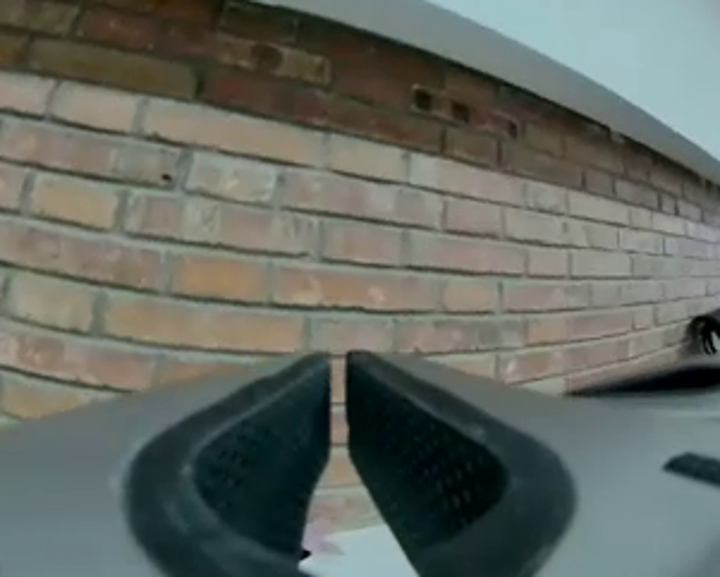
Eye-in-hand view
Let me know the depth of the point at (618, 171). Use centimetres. 70.4 cm
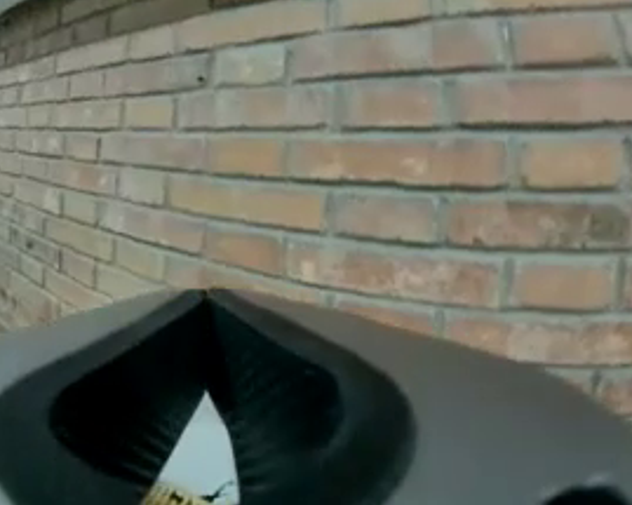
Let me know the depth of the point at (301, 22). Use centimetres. 36.3 cm
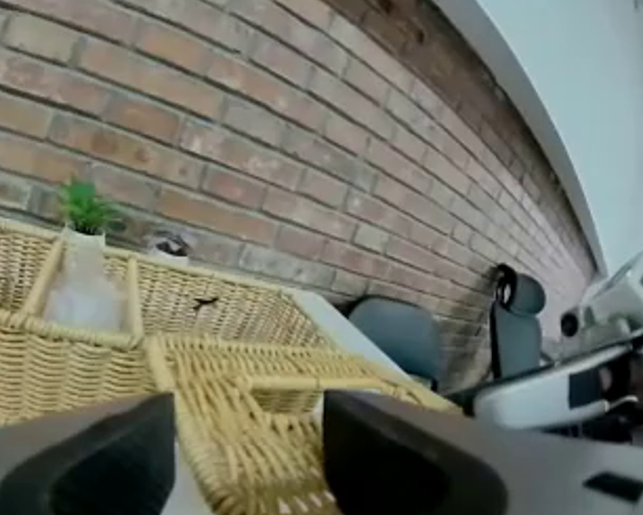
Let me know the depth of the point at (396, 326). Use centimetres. 80.3 cm
